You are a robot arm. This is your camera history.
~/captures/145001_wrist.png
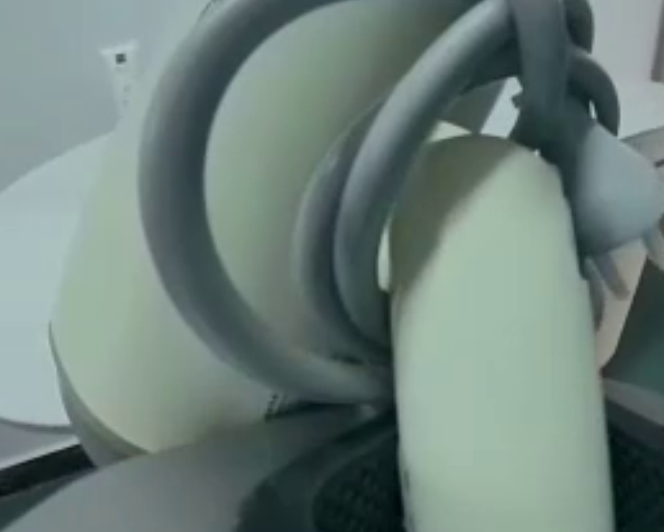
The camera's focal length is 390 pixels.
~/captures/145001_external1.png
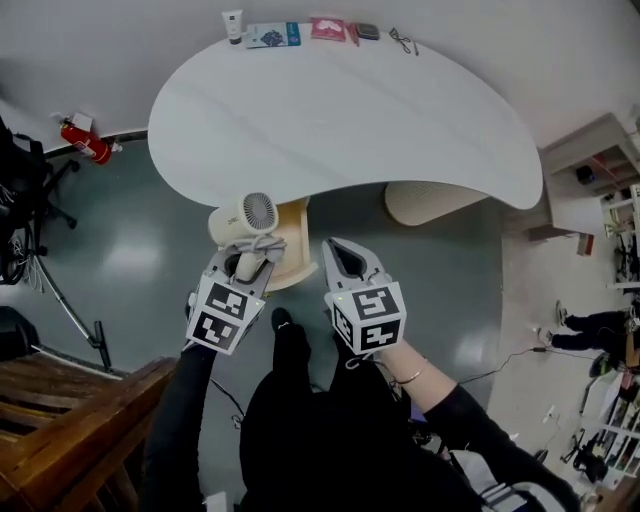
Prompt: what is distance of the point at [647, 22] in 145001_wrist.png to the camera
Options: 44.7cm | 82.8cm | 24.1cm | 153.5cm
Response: 82.8cm

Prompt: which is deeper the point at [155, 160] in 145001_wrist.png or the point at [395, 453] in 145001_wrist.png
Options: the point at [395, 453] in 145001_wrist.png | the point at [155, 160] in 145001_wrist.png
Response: the point at [395, 453] in 145001_wrist.png

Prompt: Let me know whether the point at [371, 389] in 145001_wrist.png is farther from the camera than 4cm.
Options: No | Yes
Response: Yes

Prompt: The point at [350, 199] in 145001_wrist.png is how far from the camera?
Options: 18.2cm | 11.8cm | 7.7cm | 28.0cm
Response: 7.7cm

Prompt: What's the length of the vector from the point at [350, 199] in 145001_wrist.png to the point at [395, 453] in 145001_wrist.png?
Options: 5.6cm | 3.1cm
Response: 5.6cm

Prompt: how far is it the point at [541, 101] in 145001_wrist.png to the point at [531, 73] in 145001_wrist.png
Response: 0.7cm

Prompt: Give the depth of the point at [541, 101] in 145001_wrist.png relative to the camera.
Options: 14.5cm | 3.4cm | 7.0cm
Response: 7.0cm

